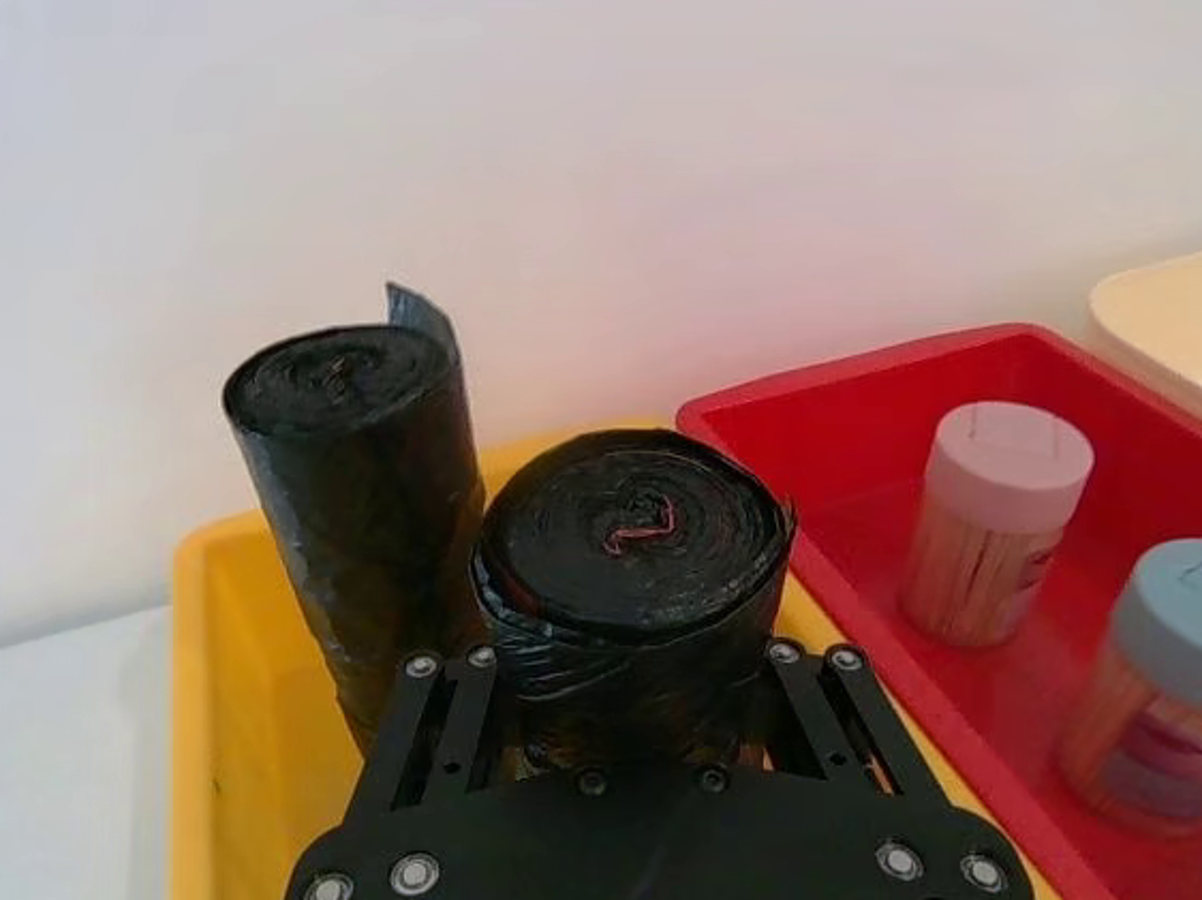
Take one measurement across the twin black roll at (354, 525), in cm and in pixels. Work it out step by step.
Physical size: about 5.0 cm
Edge pixels: (281, 554), (482, 477)
Apparent size = sqrt((482 - 281)^2 + (554 - 477)^2) = 215 px
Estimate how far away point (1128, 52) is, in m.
0.403
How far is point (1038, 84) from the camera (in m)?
0.395
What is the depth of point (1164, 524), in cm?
34.9
